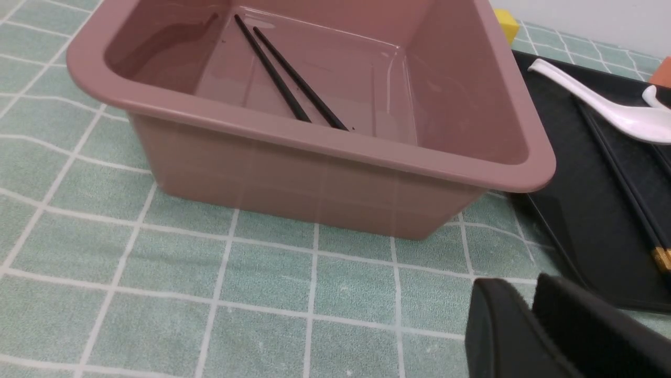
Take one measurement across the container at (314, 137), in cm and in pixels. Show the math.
True size ≈ 20.6 cm
Edges: (130, 119), (540, 119)
Size in pixels = 540 − 130 = 410 px
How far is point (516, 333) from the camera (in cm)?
9.2
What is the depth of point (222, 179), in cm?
24.6
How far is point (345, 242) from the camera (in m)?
0.279
